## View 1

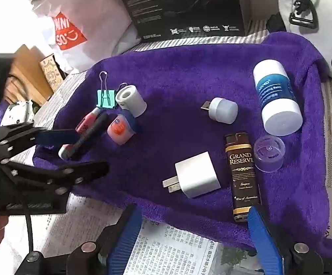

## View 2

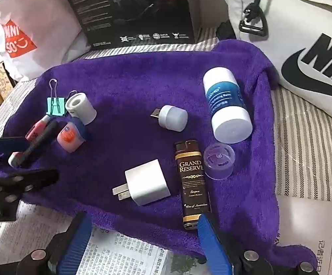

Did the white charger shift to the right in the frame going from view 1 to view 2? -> No
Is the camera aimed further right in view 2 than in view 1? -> Yes
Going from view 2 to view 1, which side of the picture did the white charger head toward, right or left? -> Right
